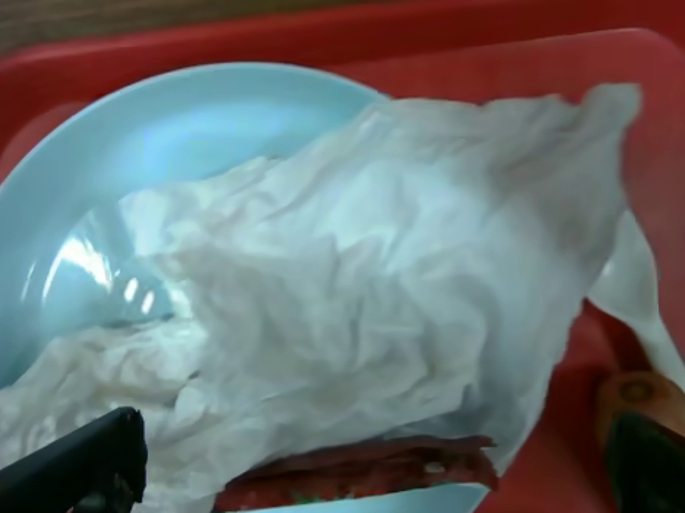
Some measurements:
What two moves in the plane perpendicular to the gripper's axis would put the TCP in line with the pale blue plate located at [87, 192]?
Left: 9.3 cm, up: 2.6 cm

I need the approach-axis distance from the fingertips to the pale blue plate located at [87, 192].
About 7.6 cm

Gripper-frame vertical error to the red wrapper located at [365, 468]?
Down: 4.7 cm

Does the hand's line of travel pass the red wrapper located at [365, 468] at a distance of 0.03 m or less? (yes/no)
No

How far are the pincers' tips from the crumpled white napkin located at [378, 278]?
About 7.0 cm

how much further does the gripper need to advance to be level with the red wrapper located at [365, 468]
About 3.2 cm

